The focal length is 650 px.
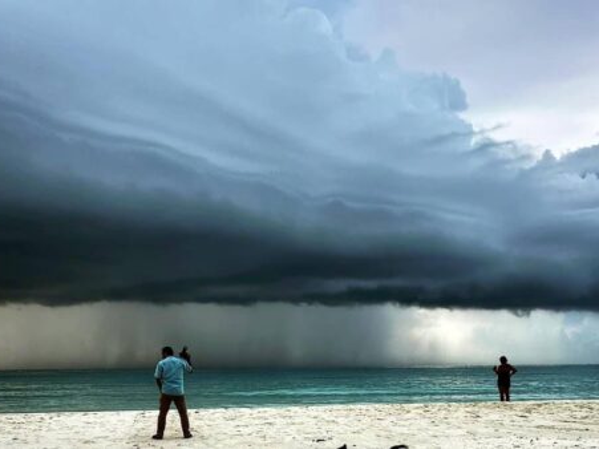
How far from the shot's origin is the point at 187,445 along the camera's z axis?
600 inches

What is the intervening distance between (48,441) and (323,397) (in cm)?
4998

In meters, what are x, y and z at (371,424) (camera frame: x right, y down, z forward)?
(2.19, 6.12, 19.84)

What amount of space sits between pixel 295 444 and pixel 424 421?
6.76 metres

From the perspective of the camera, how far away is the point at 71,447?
15127mm

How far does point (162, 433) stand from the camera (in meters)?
16.2

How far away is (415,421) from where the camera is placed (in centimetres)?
2060

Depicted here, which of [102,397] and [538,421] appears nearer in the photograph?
[538,421]

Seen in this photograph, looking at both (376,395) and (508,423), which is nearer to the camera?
(508,423)

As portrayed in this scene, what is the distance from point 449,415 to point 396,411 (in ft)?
8.65

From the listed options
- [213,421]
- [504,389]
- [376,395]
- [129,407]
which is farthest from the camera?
[376,395]

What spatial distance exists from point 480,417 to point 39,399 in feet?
210

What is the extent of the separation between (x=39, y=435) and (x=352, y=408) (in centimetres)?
1322

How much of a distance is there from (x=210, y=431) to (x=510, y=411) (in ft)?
39.7

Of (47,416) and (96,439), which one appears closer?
(96,439)

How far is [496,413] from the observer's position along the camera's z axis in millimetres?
23170

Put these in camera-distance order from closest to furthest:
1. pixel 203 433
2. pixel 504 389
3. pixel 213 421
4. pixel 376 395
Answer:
pixel 203 433 < pixel 213 421 < pixel 504 389 < pixel 376 395

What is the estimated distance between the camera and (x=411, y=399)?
189 ft

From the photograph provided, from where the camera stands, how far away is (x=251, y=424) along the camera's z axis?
2005 centimetres

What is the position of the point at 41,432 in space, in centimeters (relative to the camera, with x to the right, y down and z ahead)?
(-702, 569, 1801)

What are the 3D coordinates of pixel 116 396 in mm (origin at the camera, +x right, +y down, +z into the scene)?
(-21481, 20249, 77221)

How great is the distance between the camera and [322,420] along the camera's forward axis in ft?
69.6

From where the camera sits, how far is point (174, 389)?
52.1ft
